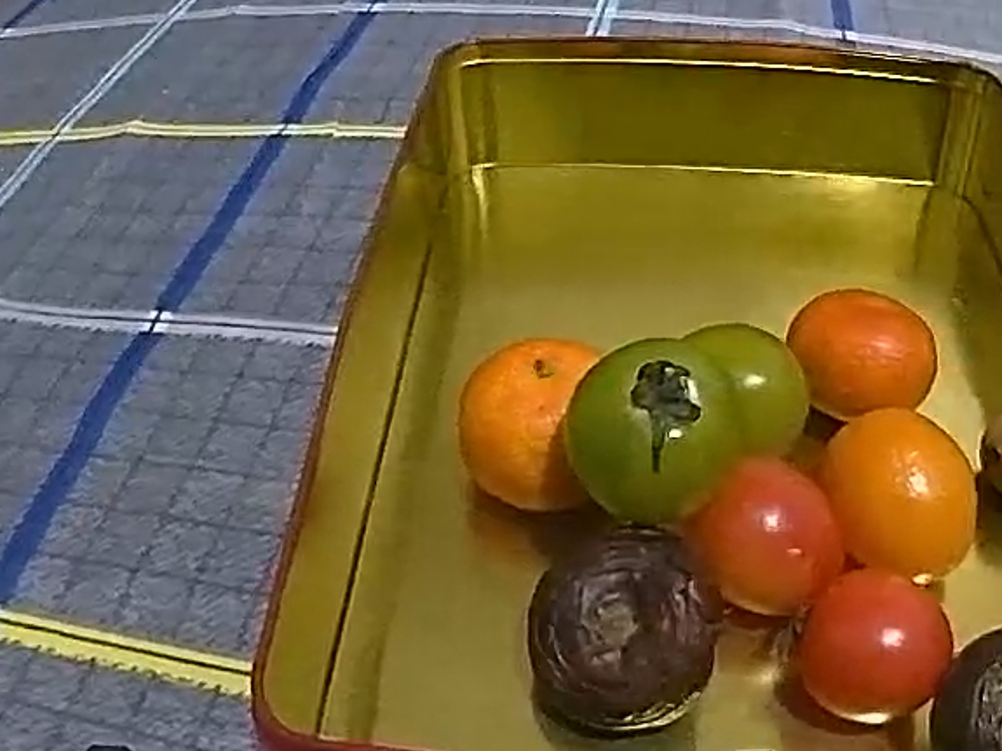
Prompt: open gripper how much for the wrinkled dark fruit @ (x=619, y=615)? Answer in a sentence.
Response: That'd be about 3.7 centimetres.

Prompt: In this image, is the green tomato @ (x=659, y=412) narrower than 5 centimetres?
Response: yes

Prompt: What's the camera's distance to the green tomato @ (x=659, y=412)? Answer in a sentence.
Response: The camera is 19.7 centimetres from the green tomato @ (x=659, y=412).

